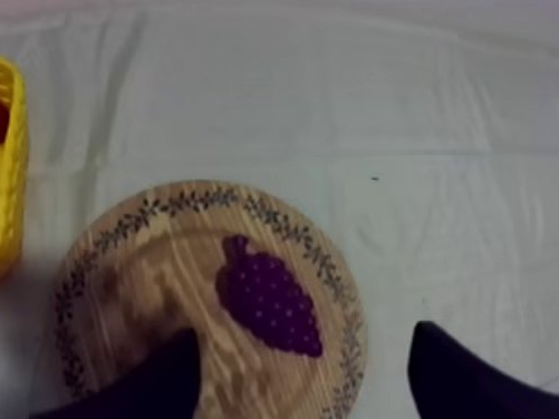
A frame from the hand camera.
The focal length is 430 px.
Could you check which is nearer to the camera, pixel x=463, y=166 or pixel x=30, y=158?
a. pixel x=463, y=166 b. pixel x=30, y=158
b. pixel x=30, y=158

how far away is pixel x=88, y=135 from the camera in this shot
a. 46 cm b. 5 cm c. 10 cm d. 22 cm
a. 46 cm

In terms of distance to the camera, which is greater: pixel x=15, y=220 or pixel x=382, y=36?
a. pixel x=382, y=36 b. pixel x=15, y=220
a. pixel x=382, y=36

